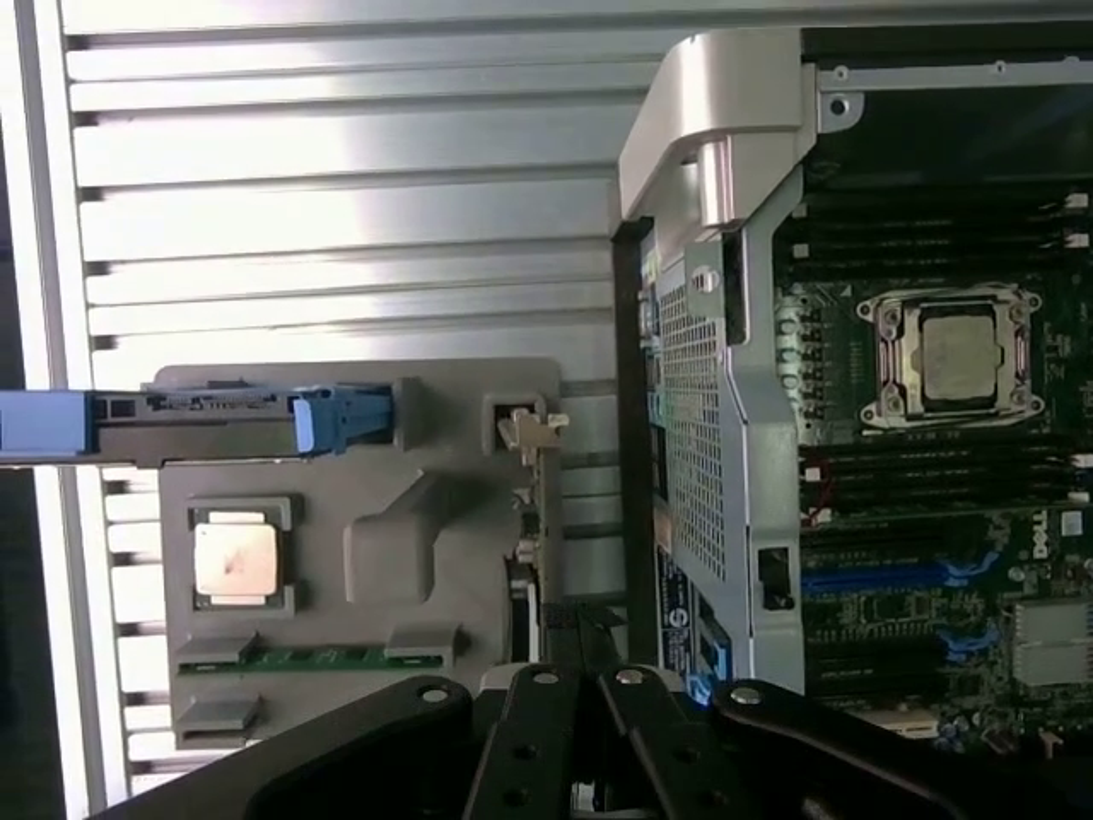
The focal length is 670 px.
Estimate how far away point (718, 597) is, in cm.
24.4
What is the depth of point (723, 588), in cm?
23.6
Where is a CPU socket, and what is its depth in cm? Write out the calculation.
Position in the image: (953, 345)
Endpoints: (876, 359), (1028, 354)
Span in pixels = sqrt((1028 - 876)^2 + (359 - 354)^2) = 152 px
True span ≈ 8.4 cm
Depth = focal length * true span / span in pixels = 670 * 8.4 / 152 = 37.0 cm
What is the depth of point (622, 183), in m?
0.30
